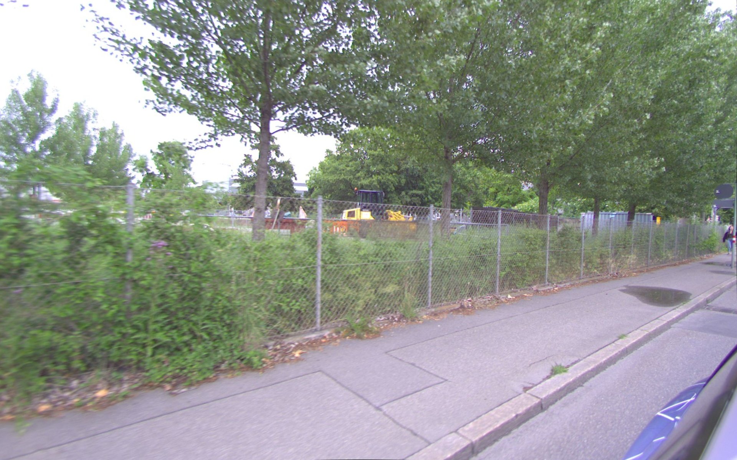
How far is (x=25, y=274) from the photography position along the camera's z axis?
9.96ft

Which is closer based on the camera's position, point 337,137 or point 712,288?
point 337,137

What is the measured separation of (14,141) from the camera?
2398cm

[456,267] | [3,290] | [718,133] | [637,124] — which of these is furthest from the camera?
[718,133]

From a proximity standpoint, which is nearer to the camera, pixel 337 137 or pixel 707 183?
pixel 337 137

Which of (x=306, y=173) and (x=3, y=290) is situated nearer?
(x=3, y=290)

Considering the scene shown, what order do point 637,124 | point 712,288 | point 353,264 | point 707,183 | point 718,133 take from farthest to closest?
point 707,183 → point 718,133 → point 637,124 → point 712,288 → point 353,264

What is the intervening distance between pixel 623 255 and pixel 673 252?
556 cm

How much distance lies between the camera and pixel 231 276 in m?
3.84

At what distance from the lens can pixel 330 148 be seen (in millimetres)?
48603

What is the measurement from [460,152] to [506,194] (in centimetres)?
5301

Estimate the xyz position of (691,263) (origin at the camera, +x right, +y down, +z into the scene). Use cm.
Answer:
(1291, 145, 1501)

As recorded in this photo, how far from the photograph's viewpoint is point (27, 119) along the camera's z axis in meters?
25.0

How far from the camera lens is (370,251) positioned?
5.31 metres

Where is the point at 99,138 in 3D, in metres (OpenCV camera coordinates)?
(-22.12, -7.00, 31.89)

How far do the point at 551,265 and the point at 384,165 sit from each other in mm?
37100

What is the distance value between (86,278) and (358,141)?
492 centimetres

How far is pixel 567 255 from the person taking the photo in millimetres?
10258

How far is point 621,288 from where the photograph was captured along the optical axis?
865cm

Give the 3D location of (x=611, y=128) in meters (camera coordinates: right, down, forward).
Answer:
(6.66, -2.52, 10.25)

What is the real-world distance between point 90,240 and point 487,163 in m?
7.70

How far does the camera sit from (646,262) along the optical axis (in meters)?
13.0

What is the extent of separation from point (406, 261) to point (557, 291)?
357 centimetres
